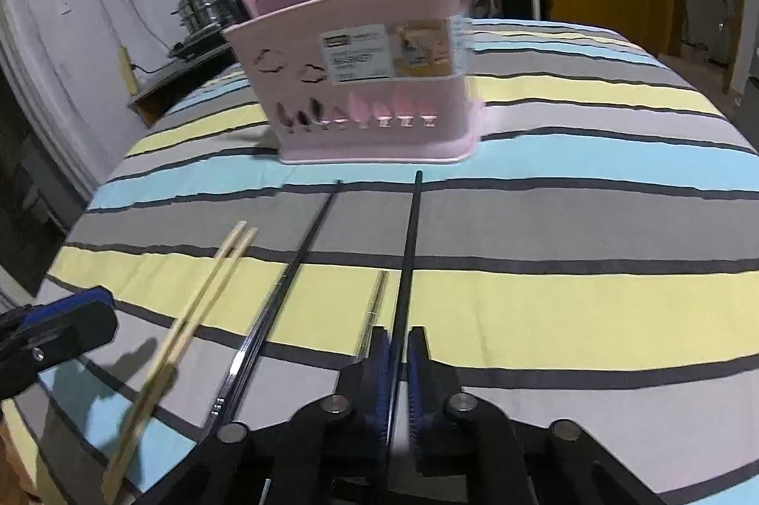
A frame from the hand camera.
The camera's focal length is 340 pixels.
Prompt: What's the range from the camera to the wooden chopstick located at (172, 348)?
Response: Roughly 15.0 centimeters.

